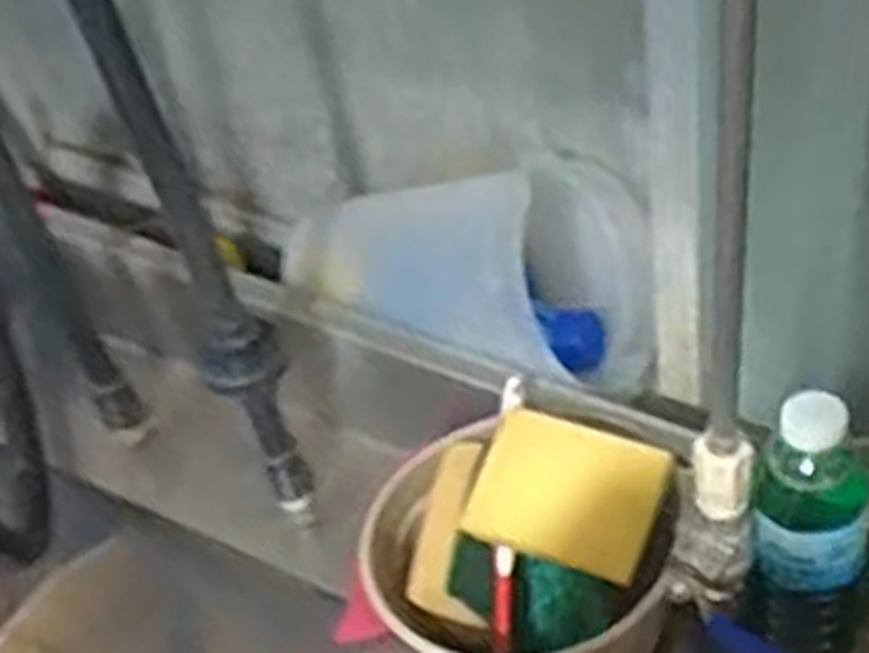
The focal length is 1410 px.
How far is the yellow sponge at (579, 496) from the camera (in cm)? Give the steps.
Edges: (481, 466), (655, 524)
Actual size ≈ 10.0 cm
Apparent size = √((655 - 481)² + (524 - 466)²) = 183 px
Distance = focal length × actual size / apparent size = 1410 × 10.0 / 183 = 77.0 cm
